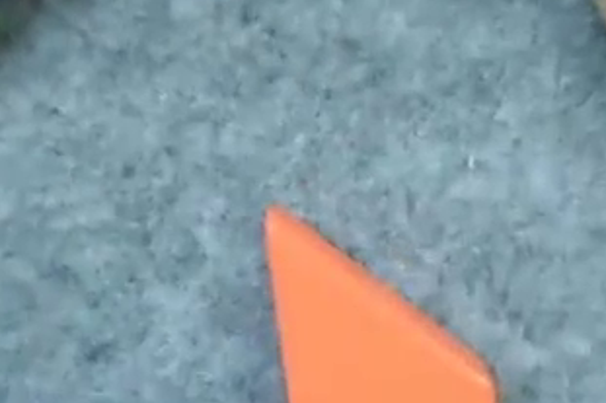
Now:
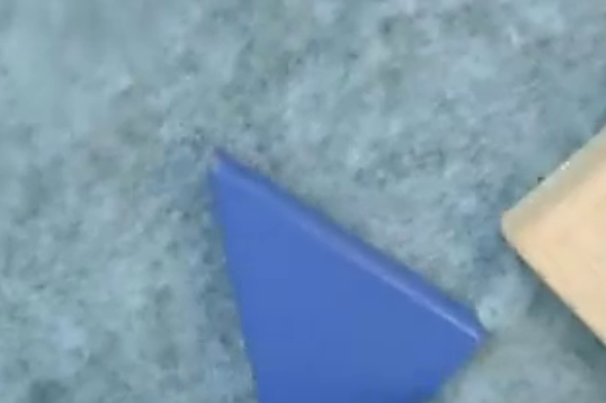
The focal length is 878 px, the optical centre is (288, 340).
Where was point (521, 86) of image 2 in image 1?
out of view
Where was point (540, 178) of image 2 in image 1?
out of view
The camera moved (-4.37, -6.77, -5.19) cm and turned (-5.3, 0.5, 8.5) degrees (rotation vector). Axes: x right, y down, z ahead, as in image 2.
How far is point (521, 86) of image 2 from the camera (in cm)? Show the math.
In image 1: out of view, so can't triangulate
Depth by eye ≈ 11.5 cm
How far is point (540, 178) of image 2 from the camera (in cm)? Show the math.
In image 1: out of view, so can't triangulate
Depth by eye ≈ 12.1 cm
